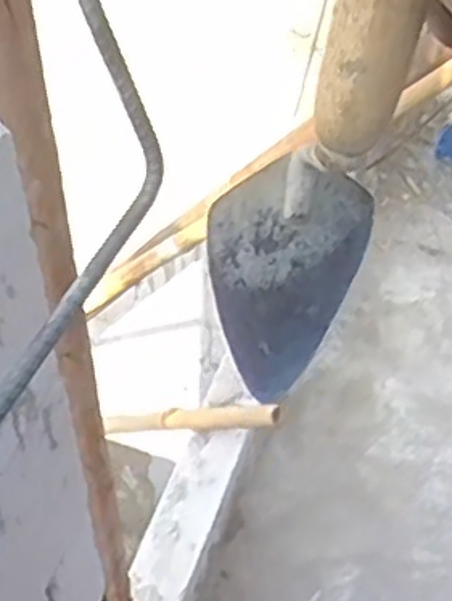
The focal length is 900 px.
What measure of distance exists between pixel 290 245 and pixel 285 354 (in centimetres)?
5.7

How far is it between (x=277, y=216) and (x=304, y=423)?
1.508m

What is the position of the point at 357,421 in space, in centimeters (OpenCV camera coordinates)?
(27.0, 24.8, 183.0)

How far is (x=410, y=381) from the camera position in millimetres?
1811

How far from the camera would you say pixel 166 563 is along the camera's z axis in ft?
4.665

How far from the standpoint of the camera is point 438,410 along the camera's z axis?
1780mm

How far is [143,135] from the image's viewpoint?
385 mm

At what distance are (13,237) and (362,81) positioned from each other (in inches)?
7.55

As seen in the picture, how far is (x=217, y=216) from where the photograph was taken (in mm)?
376

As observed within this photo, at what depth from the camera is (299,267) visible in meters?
0.396

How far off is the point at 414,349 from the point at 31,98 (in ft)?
4.865

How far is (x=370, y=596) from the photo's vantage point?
5.226 feet

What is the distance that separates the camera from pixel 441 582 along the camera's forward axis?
63.67 inches

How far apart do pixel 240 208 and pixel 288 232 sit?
0.025 meters

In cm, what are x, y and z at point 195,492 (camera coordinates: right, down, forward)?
(-5.0, 31.3, 146.2)

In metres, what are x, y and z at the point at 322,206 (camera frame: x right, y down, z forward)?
(0.041, -0.040, 0.381)

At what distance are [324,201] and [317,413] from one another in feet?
4.944

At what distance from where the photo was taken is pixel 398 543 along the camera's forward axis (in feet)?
5.477
